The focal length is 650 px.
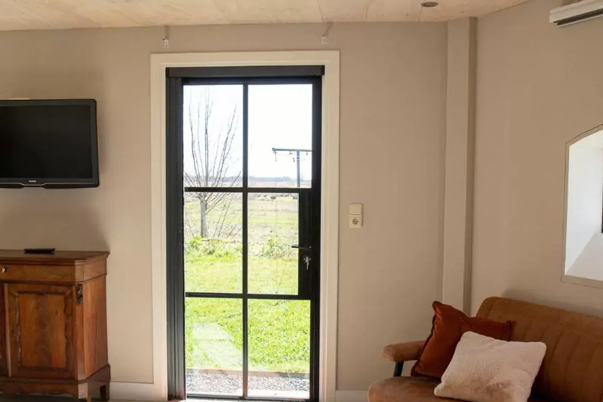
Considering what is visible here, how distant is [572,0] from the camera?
11.8ft

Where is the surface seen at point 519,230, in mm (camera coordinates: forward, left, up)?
(3925, -1321, -182)

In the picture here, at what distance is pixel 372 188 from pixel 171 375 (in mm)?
1951

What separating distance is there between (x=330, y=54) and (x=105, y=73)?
1572mm

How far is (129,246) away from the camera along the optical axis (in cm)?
458

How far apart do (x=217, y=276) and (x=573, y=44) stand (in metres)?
2.70

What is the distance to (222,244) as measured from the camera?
15.1ft

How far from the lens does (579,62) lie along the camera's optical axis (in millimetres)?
3571

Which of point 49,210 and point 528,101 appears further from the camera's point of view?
point 49,210

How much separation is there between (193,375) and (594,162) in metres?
3.01

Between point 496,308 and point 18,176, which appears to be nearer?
point 496,308

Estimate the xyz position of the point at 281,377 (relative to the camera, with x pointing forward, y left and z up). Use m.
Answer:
(4.57, 0.14, -1.26)

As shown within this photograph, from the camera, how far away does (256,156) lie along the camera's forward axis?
4.58m

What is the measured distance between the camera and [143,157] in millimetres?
4562

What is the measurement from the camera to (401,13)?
13.6 feet

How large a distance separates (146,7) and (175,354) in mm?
2338

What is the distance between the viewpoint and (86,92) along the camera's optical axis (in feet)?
15.2

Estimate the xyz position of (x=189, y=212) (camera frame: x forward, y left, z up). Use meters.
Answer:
(4.65, 0.80, -0.08)

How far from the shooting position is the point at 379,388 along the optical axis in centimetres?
351

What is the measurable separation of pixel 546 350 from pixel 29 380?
3.20 m
